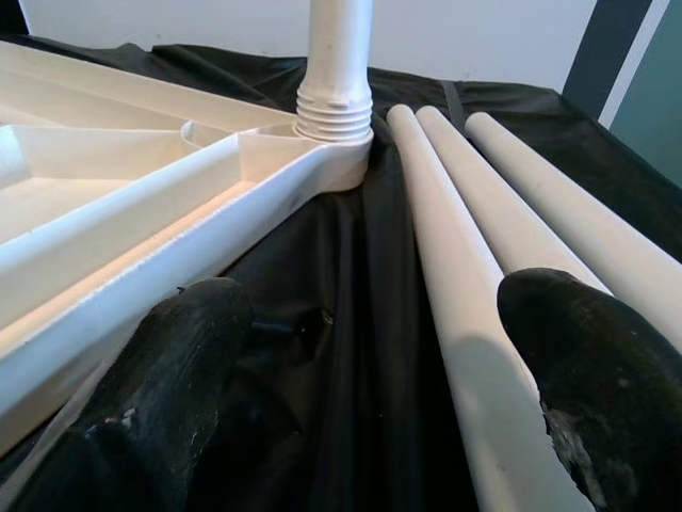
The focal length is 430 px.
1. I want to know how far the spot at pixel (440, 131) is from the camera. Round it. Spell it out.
twenty-eight centimetres
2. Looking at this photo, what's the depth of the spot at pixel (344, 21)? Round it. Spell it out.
twenty-two centimetres
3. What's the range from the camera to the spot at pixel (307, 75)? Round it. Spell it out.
twenty-four centimetres
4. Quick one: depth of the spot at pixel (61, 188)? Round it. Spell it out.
twenty-one centimetres
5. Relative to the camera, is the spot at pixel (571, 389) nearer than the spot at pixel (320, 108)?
yes
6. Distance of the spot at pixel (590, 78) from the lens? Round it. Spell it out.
fifty-four centimetres
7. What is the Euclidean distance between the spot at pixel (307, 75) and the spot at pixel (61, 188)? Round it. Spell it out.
fourteen centimetres
